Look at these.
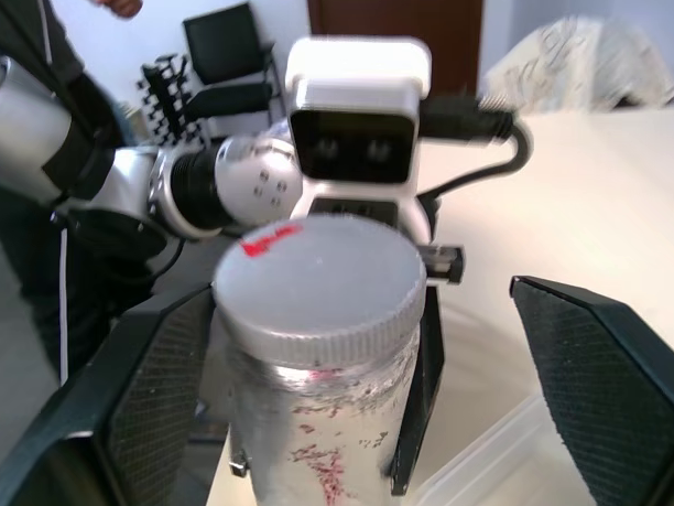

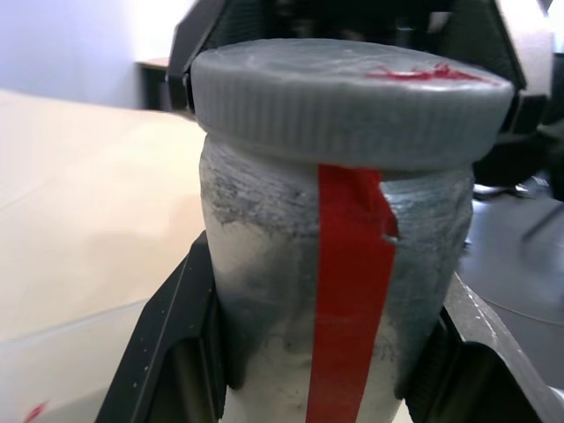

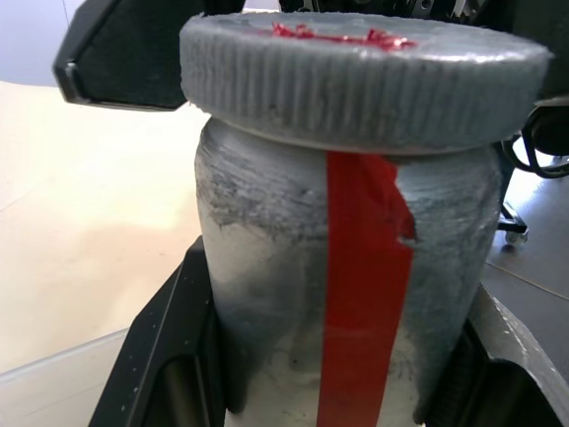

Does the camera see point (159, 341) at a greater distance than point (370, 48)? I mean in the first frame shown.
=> no
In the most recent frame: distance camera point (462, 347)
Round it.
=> approximately 6 cm
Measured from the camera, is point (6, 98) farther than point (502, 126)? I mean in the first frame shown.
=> yes
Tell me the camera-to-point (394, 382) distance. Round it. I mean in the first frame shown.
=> approximately 9 cm
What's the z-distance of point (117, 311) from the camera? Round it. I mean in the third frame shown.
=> approximately 25 cm
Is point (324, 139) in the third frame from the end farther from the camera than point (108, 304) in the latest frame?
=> no
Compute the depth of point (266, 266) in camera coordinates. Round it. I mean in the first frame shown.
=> approximately 10 cm
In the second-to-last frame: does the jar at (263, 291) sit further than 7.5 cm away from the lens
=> no
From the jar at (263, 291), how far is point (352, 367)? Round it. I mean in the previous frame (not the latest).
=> approximately 2 cm
